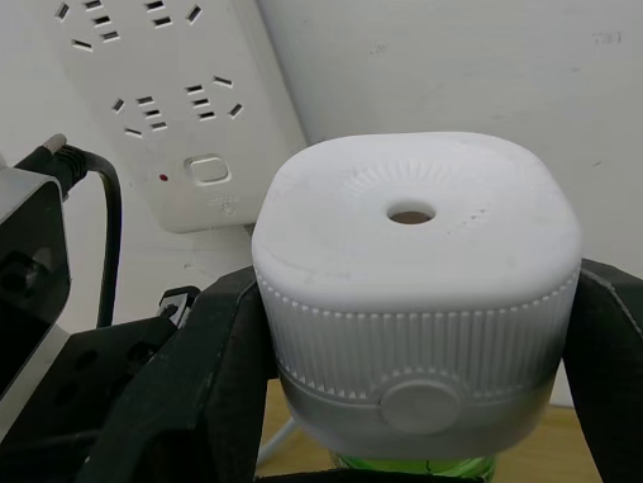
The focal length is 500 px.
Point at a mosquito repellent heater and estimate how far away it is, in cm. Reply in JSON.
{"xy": [417, 256], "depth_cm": 7.4}
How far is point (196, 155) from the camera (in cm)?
24.4
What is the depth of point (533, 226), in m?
0.08
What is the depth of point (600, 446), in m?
0.07
